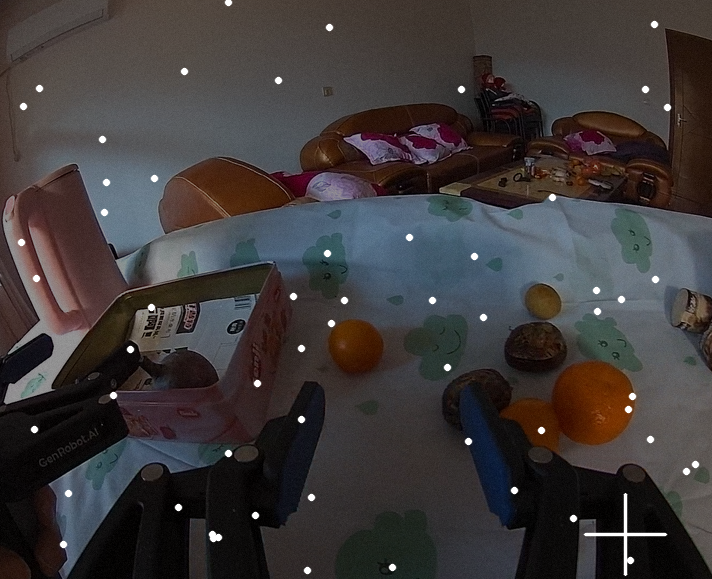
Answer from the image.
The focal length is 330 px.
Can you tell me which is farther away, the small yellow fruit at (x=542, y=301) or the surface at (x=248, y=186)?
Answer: the surface at (x=248, y=186)
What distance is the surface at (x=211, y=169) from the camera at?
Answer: 1.26 metres
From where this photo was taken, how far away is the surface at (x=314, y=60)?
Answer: 2.37 metres
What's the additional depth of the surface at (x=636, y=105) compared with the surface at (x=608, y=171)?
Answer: 0.74 metres
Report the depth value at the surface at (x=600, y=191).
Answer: 1.38 metres
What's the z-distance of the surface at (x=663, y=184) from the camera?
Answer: 1.89 metres
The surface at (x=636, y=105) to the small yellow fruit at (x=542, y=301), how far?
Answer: 4.27 metres
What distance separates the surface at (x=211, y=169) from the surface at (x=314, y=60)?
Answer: 1.86 metres
